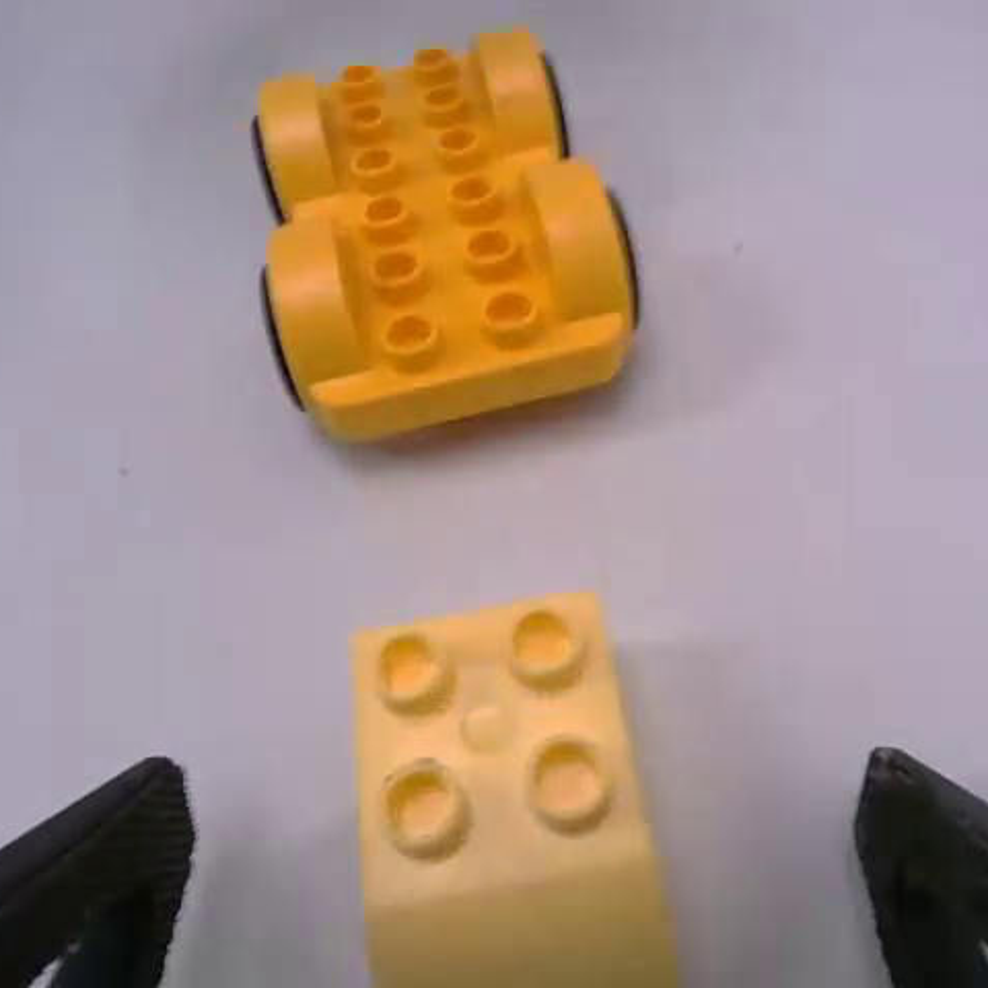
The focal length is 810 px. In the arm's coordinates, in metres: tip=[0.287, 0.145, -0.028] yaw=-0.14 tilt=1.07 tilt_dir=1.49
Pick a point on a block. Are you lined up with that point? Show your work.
Block: pixel (509, 863)
Where the gripper would land if it went straight down: (520, 799)
Offset right in the picture: about 0.000 m
Offset up in the picture: about -0.009 m
Picture right, in the arm's axes = (cos(yaw), sin(yaw)) = (cos(-0.14), sin(-0.14)) = (0.990, -0.140)
Picture up, in the arm's axes = (-sin(yaw), cos(yaw)) = (0.140, 0.990)
Move = offset right * picture right + offset up * picture up = 0.000 * (0.990, -0.140) + (-0.009) * (0.140, 0.990) = (-0.001, -0.009) m
New position = tip + move = (0.287, 0.145) + (-0.001, -0.009) = (0.286, 0.136) m
Length of the move = sqrt((-0.001)^2 + (-0.009)^2) = 0.009 m
Lined up (within 0.02 m)? 0.009 < 0.02, so yes
